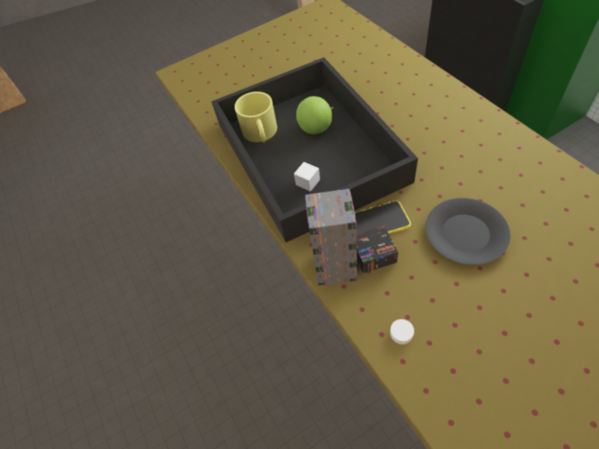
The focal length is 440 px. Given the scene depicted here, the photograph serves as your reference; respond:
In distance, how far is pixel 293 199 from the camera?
93.6 cm

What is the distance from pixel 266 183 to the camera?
3.182 feet

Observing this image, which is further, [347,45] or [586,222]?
[347,45]

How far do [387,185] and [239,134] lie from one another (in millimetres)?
396

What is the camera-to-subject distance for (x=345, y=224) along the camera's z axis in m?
0.663

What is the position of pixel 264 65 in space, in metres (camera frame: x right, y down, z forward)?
(-0.096, -0.440, 1.225)

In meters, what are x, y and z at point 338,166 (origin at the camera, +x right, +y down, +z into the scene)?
(0.087, -0.128, 0.975)

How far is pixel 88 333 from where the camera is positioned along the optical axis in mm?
1616

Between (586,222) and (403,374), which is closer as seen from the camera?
(403,374)

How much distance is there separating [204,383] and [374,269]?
0.904m

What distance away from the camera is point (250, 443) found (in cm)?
134.3

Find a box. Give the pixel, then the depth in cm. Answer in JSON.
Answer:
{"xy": [375, 249], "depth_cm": 80.3}

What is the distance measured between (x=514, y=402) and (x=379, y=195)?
0.435 m

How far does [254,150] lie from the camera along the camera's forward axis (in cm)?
103.3

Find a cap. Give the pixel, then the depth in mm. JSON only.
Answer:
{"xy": [402, 331], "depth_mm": 733}

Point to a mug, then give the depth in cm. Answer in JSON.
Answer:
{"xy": [258, 123], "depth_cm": 98.4}

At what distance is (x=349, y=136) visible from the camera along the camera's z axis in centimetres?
102.5

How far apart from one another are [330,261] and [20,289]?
61.23 inches

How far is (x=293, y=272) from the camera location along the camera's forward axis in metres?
1.668

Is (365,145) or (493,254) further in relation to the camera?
(365,145)
